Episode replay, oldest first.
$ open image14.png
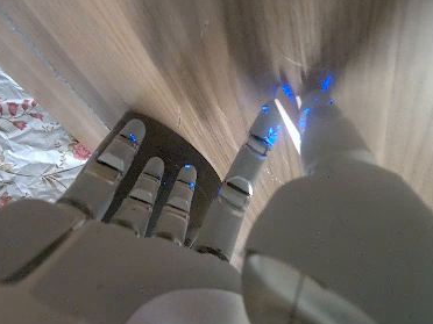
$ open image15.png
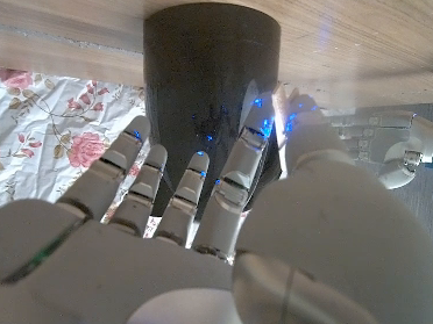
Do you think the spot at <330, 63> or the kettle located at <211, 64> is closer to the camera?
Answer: kettle located at <211, 64>
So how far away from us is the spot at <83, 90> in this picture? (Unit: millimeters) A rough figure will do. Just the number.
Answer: 586
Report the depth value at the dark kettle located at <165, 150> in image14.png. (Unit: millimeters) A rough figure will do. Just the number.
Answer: 268
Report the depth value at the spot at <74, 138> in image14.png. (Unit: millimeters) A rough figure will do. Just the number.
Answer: 605
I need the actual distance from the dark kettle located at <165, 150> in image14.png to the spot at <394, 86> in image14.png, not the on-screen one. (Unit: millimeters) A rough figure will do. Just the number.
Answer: 198
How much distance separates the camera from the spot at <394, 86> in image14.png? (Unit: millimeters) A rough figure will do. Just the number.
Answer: 118
